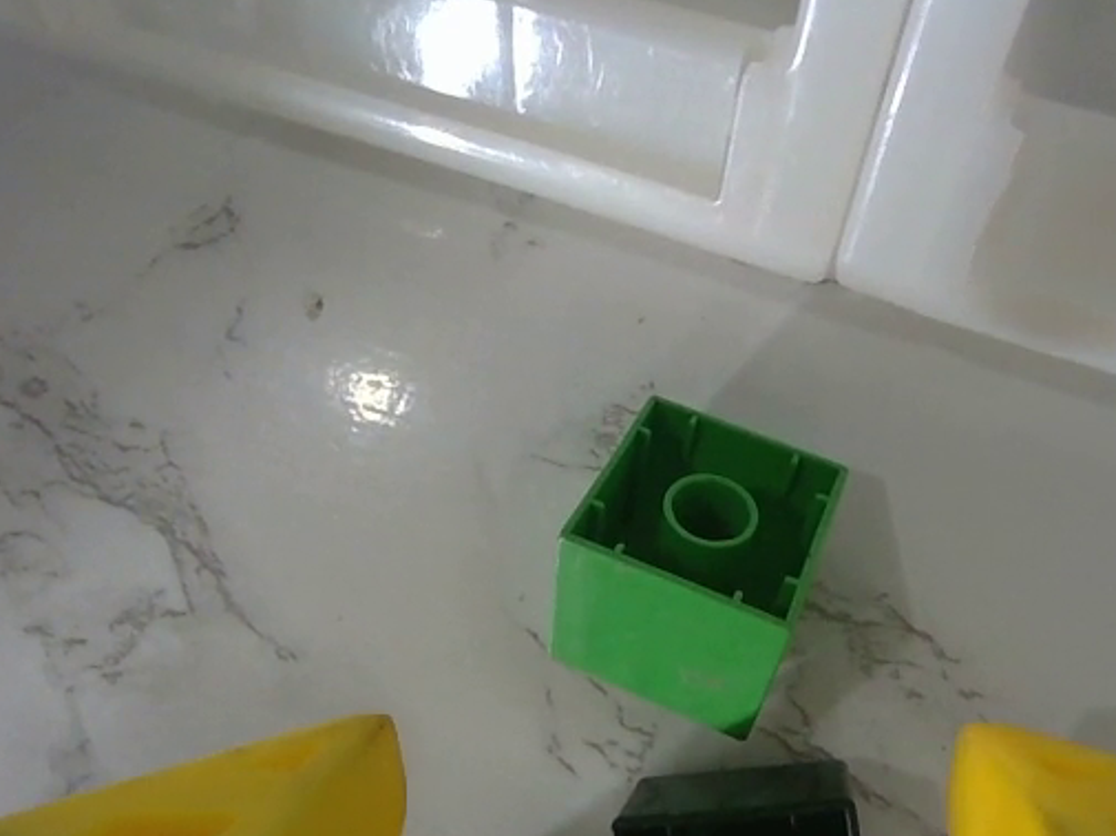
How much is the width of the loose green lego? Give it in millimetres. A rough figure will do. about 31 millimetres
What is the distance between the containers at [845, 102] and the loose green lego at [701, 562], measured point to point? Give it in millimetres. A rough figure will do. about 58 millimetres
